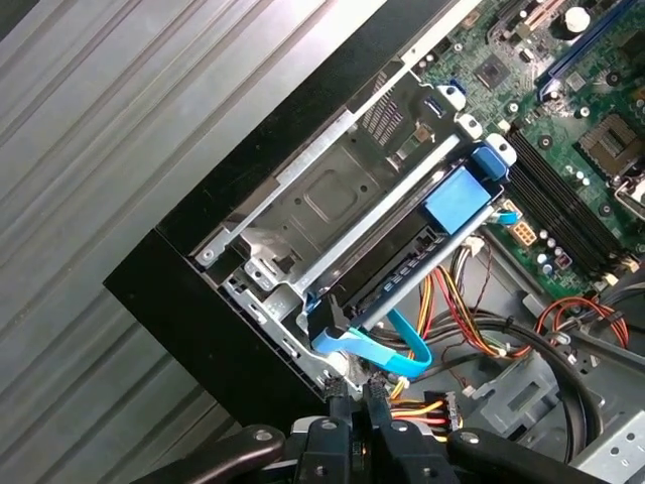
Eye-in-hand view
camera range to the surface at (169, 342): 17.6 cm.
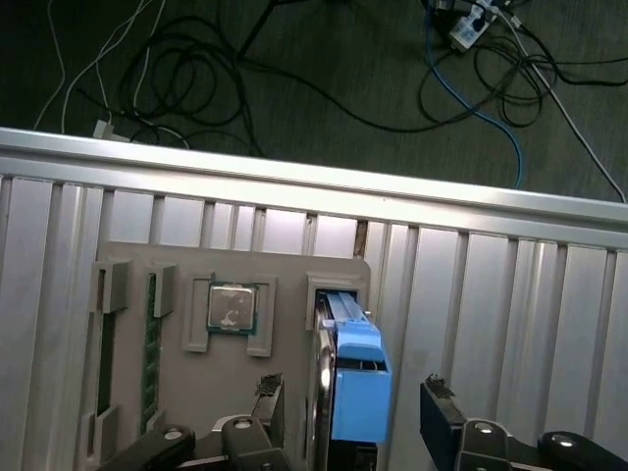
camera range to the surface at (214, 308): 28.2 cm.
